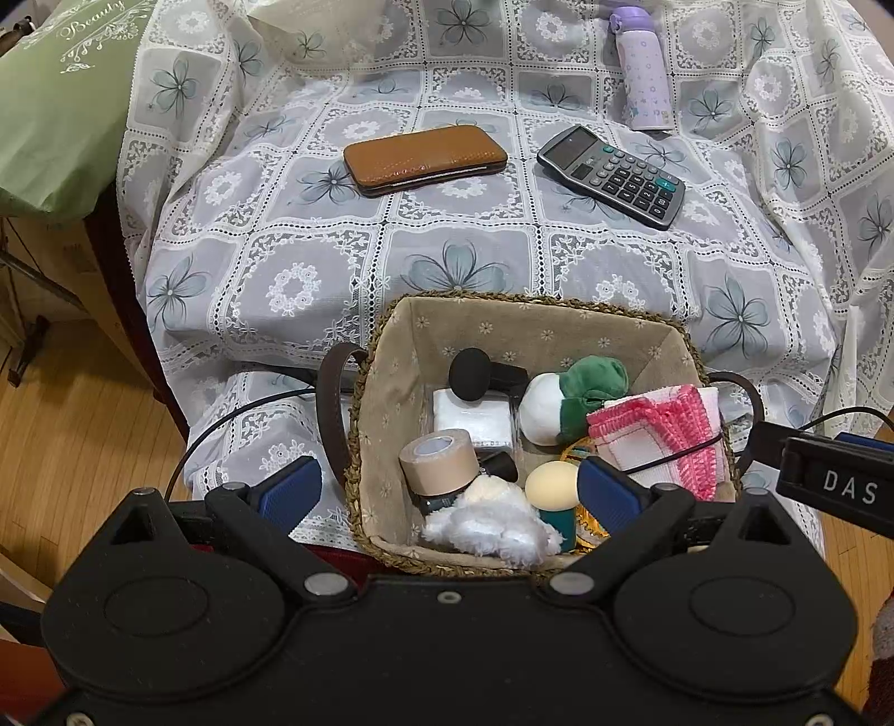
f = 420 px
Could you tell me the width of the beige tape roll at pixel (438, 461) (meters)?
0.047 meters

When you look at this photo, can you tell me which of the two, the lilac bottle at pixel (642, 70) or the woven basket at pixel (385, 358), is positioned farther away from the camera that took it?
the lilac bottle

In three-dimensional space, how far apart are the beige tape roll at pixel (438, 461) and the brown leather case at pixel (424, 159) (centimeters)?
27.2 centimeters

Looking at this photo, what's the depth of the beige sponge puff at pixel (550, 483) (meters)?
0.247 meters

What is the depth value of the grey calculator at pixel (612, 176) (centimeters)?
36.2 centimeters

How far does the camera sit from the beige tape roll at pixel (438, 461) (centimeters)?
24.9 centimeters

